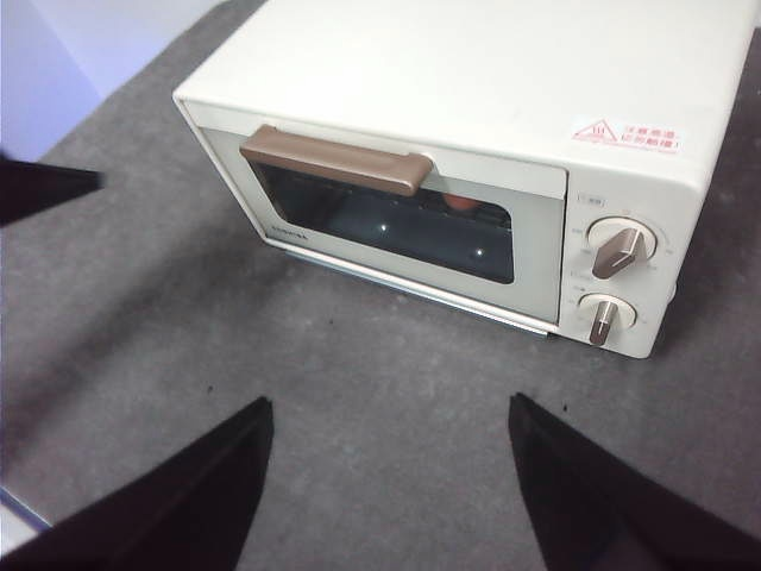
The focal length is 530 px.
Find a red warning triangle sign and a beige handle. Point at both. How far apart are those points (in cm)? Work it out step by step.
Red warning triangle sign: at (598, 131), depth ≈ 28.2 cm
Beige handle: at (354, 165), depth ≈ 32.9 cm
Difference in the image plane ≈ 13.1 cm
Depth difference = 32.9 - 28.2 = 4.7 cm
Straight-line distance = sqrt(difference in the image plane^2 + depth difference^2) = sqrt(13.1^2 + 4.7^2) = 13.9 cm
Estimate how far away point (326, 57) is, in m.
0.38
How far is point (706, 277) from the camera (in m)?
0.44
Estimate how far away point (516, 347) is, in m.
0.44
